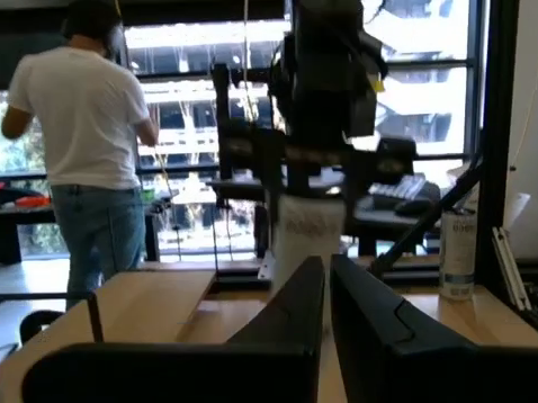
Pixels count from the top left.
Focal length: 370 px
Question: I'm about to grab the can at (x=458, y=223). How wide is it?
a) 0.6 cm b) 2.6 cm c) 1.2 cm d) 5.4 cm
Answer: d)

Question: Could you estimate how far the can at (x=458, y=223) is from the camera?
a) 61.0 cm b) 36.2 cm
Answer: a)

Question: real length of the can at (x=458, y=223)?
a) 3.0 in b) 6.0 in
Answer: b)

